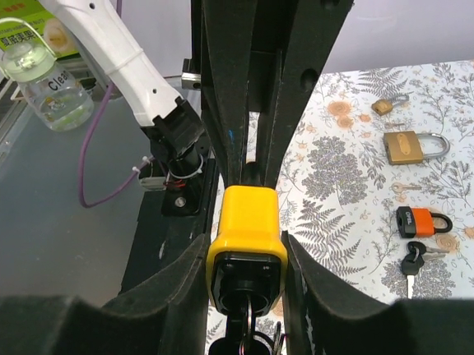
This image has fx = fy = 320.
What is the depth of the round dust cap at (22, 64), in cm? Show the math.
True size ≈ 9.0 cm
Opposite edges: (10, 76), (44, 45)
Size in pixels = √((44 − 10)² + (76 − 45)²) = 46 px
Depth = focal length × true size ÷ size in pixels = 320 × 9.0 ÷ 46 = 62.6 cm
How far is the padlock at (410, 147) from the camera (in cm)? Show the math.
True size ≈ 10.7 cm
Opposite edges: (385, 149), (450, 144)
Size in pixels = √((450 − 385)² + (149 − 144)²) = 65 px
Depth = focal length × true size ÷ size in pixels = 320 × 10.7 ÷ 65 = 52.7 cm
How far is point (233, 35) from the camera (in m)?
0.133
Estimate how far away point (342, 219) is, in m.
0.497
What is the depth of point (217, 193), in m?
0.565
